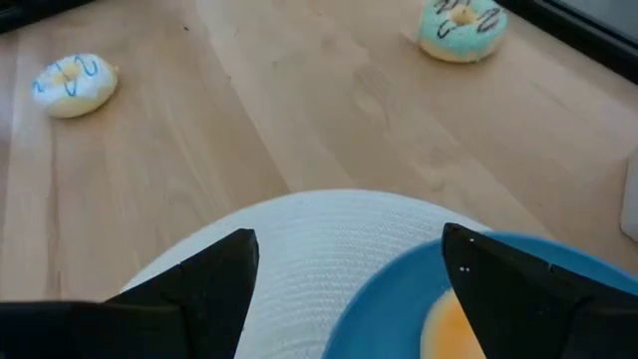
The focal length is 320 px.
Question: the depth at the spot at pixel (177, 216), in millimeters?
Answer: approx. 254 mm

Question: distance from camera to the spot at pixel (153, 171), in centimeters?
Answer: approx. 28 cm

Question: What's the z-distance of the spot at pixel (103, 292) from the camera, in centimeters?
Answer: approx. 23 cm

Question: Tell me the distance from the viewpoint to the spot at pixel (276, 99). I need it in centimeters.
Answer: approx. 31 cm

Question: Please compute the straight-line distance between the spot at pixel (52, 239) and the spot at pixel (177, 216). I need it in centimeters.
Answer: approx. 11 cm

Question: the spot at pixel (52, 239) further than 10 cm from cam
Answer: yes

